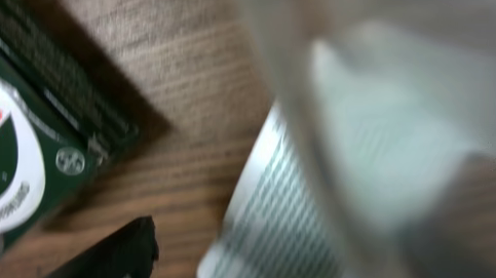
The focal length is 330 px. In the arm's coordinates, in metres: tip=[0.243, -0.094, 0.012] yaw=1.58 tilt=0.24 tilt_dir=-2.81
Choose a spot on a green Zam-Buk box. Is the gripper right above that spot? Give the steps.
Green Zam-Buk box: pixel (42, 131)
Spot straight below the gripper: (285, 188)
Gap right in the image: about -0.064 m
Gap up in the image: about 0.028 m
Image right, in the arm's axes = (cos(yaw), sin(yaw)) = (cos(1.58), sin(1.58)) = (-0.009, 1.000)
Image up, in the arm's axes = (-sin(yaw), cos(yaw)) = (-1.000, -0.009)
Move = gap right * image right + gap up * image up = -0.064 * (-0.009, 1.000) + 0.028 * (-1.000, -0.009) = (-0.027, -0.064) m
New position = tip + move = (0.243, -0.094) + (-0.027, -0.064) = (0.216, -0.158) m
Length of the move = sqrt((-0.027)^2 + (-0.064)^2) = 0.069 m
Lined up (within 0.02 m)? 0.069 >= 0.02, so no
